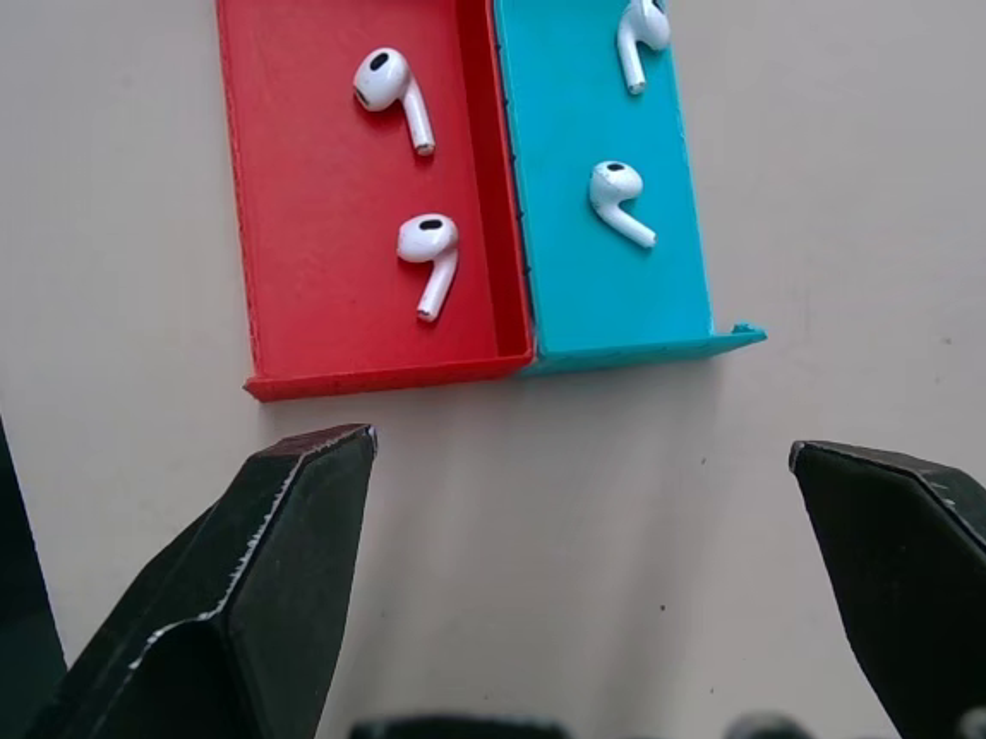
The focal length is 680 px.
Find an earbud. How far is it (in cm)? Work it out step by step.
Position in the image: (614, 180)
Endpoints: (609, 161), (628, 238)
Apparent span = sqrt((628 - 609)**2 + (238 - 161)**2) = 79 px
Real span ~ 2.4 cm
Depth = focal length * real span / apparent span = 680 * 2.4 / 79 = 20.7 cm
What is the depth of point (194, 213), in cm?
18.4
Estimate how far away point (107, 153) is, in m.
0.179
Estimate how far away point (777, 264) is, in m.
0.233
